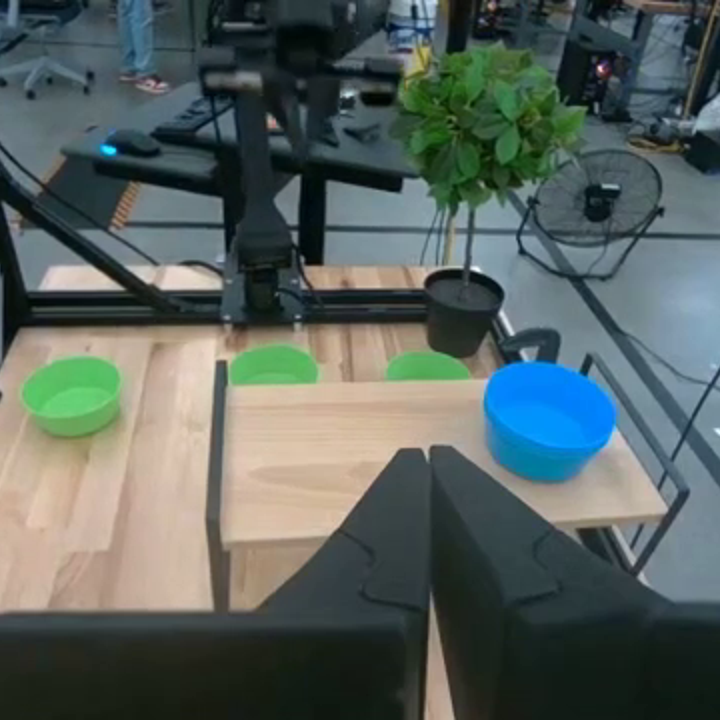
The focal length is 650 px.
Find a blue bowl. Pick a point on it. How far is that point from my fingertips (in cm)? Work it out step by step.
Where the fingertips would meet: at (429, 474), depth ≈ 10.9 cm
Blue bowl: at (547, 407), depth ≈ 63.1 cm
Forward = object depth - fingertip depth = 63.1 - 10.9 = 52.2 cm
Right of the fingertips ≈ 16.5 cm
Down from the fingertips ≈ 2.4 cm
Straight-line distance = √(forward² + right² + down²) = √(52.2² + 16.5² + 2.4²) = 54.8 cm
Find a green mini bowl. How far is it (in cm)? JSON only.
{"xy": [73, 389], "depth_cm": 82.9}
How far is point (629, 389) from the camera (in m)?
2.29
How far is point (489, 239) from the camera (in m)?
3.13
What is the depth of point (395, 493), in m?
0.09
